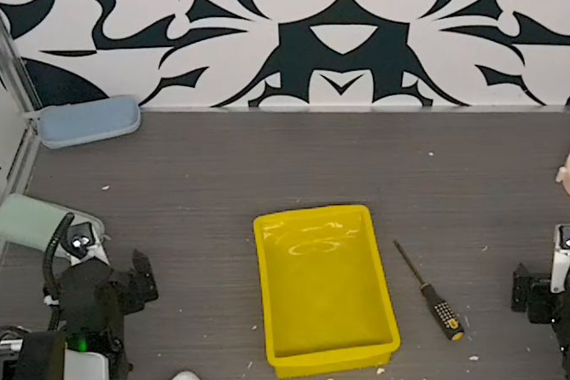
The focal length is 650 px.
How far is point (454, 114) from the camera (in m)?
1.259
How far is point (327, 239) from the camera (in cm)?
104.2
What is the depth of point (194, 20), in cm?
113.7
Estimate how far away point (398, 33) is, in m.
1.153
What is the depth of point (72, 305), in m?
0.722
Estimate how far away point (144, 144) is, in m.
1.215
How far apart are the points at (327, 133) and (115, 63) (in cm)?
41.5
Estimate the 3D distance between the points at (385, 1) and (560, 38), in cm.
33.0
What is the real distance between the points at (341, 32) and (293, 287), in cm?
45.9
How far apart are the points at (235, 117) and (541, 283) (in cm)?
64.9
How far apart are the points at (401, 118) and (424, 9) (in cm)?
21.5
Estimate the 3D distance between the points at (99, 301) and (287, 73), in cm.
62.0
